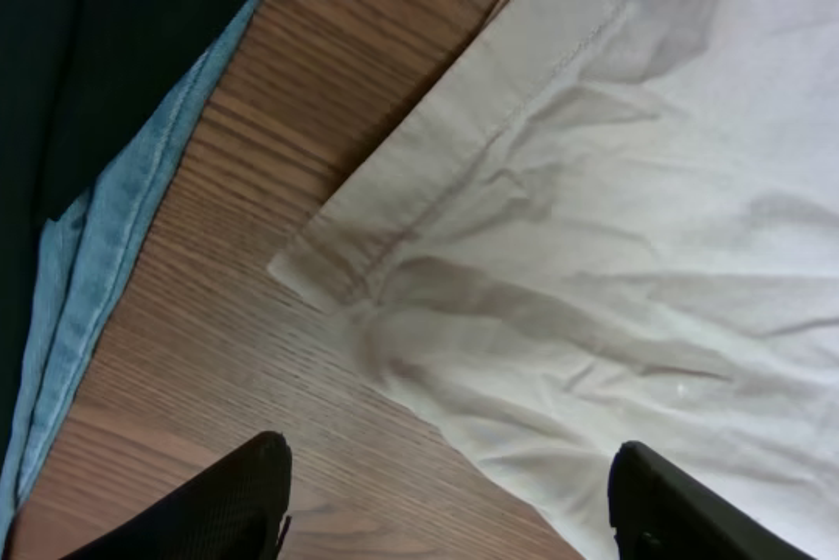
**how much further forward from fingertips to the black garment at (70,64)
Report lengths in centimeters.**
11.3 centimeters

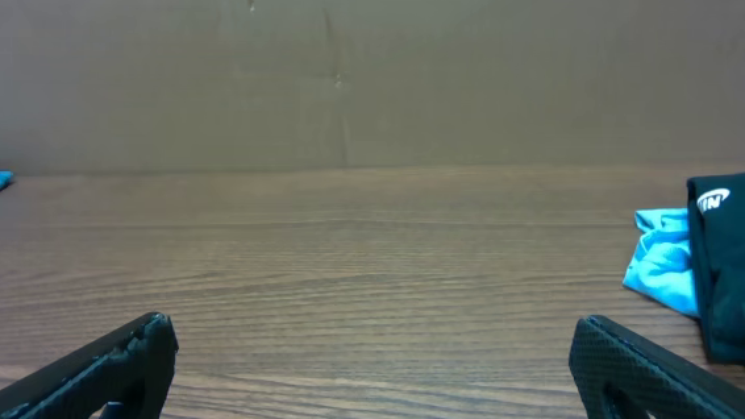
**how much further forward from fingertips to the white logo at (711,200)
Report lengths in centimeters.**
23.8 centimeters

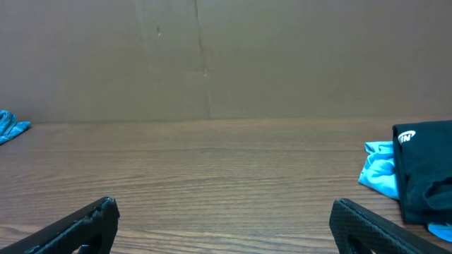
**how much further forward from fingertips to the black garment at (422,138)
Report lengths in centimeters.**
22.4 centimeters

